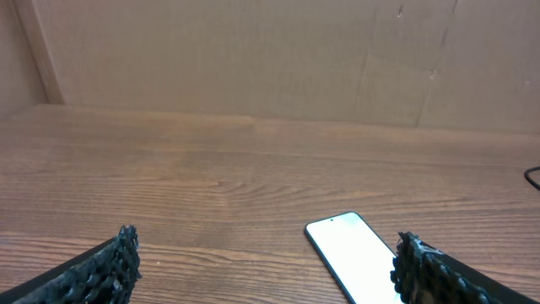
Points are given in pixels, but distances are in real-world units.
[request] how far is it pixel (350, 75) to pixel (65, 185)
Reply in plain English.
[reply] The distance is about 0.537 metres.
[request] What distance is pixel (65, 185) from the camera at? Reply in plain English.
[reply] Maybe 0.383 metres.
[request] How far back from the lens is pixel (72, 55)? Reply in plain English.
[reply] Depth: 0.585 metres.
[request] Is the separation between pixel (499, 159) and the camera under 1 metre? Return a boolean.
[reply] True
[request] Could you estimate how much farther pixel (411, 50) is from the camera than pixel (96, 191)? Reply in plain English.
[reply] 0.169 metres behind.
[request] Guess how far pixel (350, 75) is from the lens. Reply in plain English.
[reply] 0.574 metres, roughly.
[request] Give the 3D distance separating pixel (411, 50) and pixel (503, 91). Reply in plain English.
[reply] About 0.225 metres, straight-line.
